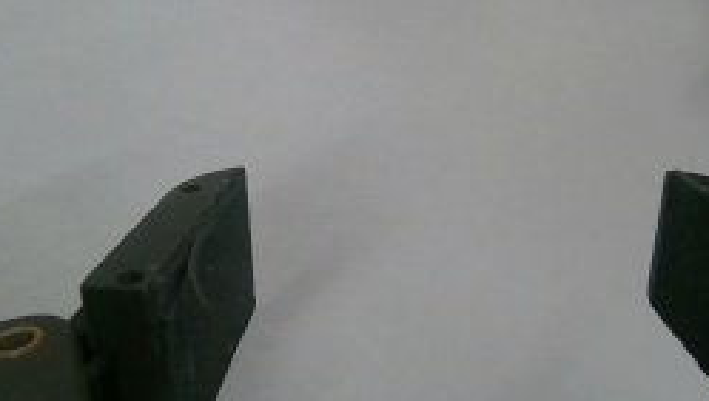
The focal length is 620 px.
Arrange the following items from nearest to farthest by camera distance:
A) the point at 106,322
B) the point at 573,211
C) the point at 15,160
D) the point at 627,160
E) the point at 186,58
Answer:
the point at 106,322 < the point at 15,160 < the point at 186,58 < the point at 573,211 < the point at 627,160

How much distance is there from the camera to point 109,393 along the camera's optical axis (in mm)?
68

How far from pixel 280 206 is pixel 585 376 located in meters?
0.102

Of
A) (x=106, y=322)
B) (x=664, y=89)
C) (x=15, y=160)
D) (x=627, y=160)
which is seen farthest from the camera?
(x=664, y=89)

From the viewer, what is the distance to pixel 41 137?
0.146 m

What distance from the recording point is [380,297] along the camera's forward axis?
0.162 m

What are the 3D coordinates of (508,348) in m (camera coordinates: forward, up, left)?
(0.171, -0.042, -0.043)

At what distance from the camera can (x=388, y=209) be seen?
0.176 m

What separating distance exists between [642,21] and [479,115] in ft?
0.417

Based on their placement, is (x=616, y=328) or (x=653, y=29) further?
(x=653, y=29)

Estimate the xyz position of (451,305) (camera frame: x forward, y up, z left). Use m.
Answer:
(0.170, -0.029, -0.027)

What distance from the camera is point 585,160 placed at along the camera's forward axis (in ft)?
0.722

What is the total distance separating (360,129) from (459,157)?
0.035m

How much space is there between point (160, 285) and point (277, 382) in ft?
0.271

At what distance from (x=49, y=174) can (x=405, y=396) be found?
99mm

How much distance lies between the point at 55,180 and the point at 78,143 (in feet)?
0.036

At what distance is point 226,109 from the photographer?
0.170 m

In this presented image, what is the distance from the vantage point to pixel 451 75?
212 mm

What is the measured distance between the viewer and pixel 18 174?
14.0cm

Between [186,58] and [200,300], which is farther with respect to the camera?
[186,58]

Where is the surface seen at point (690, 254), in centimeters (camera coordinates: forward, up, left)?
(9.2, -0.8, -5.2)

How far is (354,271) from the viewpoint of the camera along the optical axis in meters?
0.163

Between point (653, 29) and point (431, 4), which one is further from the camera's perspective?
point (653, 29)
